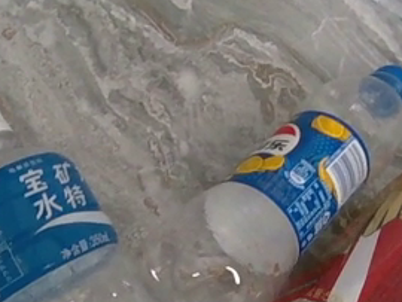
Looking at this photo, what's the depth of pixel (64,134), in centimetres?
31.6

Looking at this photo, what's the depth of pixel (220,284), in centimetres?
25.2

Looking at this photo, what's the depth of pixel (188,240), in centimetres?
25.7

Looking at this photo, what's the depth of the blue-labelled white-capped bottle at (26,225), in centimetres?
22.0

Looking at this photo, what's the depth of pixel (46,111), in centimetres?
31.8

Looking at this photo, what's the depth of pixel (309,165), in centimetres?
30.0

